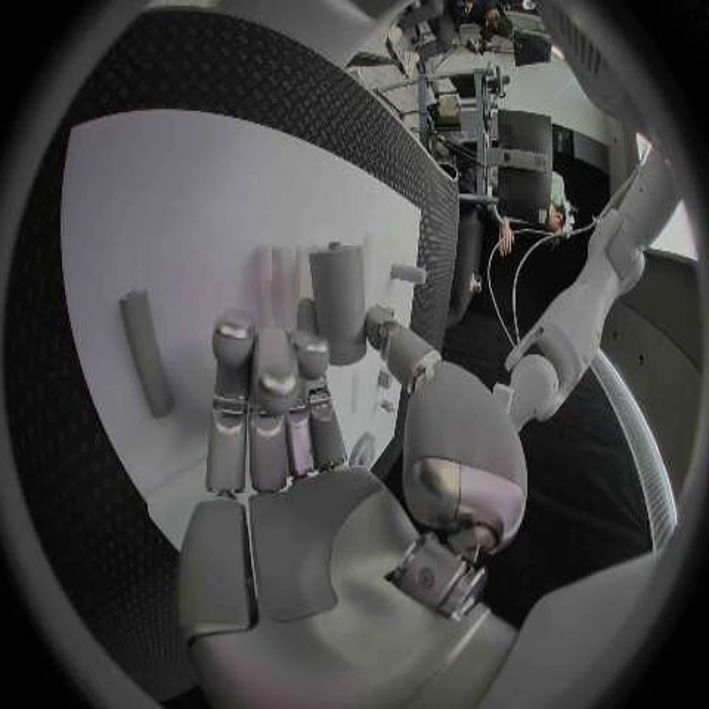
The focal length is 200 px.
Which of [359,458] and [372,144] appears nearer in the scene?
[372,144]

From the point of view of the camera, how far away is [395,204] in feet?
0.736

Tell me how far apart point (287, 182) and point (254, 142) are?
0.032m

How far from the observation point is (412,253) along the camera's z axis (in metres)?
0.292

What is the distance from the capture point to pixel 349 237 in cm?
17.4

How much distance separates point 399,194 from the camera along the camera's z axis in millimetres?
228

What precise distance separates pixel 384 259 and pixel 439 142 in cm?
121.8

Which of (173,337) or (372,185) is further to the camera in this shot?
(372,185)

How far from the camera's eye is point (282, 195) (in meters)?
0.115

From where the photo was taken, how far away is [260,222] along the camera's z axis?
0.109m

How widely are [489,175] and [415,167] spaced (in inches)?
43.36

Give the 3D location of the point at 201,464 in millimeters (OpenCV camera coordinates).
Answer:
(-105, 64, 111)

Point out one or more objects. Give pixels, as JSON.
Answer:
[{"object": "grey block", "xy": [337, 303]}, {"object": "board", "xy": [177, 209]}]

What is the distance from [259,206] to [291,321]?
0.070 metres

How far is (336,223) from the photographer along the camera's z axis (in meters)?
0.158

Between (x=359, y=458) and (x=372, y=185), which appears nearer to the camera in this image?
(x=372, y=185)

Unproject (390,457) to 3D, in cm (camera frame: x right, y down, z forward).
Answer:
(10.8, 21.5, 48.1)

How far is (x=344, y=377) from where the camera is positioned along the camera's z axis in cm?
22.1
